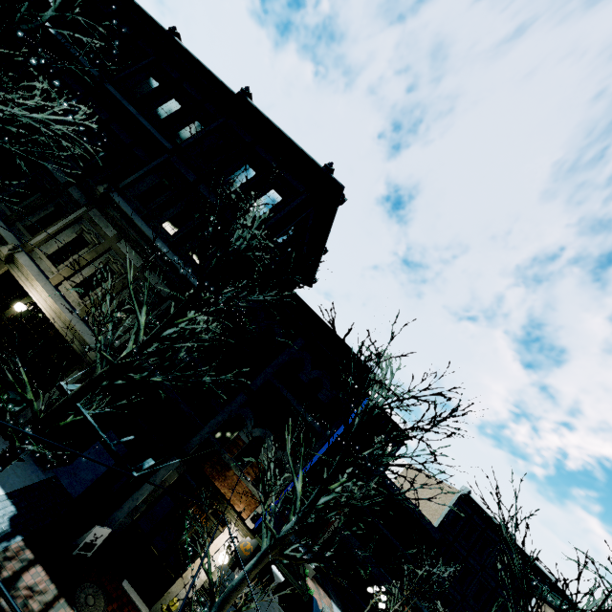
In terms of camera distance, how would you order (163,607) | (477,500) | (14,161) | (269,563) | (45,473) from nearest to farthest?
1. (269,563)
2. (163,607)
3. (45,473)
4. (14,161)
5. (477,500)

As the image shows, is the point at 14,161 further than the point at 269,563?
Yes

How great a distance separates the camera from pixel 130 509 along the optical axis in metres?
9.35

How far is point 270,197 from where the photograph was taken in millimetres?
12641

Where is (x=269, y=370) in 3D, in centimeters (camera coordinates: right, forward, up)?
(-130, 1084, -229)

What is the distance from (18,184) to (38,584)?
1341cm

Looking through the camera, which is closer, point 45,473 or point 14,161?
point 45,473

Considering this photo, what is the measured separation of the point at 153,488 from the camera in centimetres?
955

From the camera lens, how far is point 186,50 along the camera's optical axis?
13734 millimetres

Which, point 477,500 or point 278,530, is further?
point 477,500

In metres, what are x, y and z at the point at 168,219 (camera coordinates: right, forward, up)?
(-5.36, 11.96, 3.38)

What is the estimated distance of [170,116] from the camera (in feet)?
44.7

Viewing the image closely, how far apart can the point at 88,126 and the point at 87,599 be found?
53.8 ft

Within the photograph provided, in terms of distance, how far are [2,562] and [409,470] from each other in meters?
43.1

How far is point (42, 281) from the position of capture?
10.5 meters

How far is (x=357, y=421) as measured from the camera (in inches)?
307

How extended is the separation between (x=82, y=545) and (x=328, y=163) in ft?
48.3

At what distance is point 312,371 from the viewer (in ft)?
36.4

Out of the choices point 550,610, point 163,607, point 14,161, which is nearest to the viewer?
point 163,607

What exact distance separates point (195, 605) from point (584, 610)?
979 cm

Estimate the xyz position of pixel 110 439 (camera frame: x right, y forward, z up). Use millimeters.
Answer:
(-8952, 14008, -6107)

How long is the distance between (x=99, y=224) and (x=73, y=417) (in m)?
7.43

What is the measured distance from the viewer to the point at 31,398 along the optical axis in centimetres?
634
